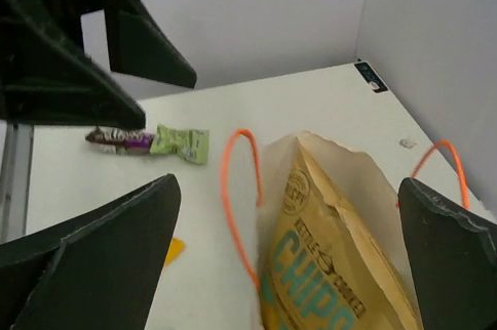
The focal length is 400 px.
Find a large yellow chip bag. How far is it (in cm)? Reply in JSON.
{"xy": [338, 311], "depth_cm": 34.3}
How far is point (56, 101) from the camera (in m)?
0.247
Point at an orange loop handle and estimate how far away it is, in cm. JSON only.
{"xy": [237, 133], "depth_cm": 74.2}
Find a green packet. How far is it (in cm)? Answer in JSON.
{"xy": [189, 143], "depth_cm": 71.6}
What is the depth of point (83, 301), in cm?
8.7
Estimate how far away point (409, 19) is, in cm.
77.0
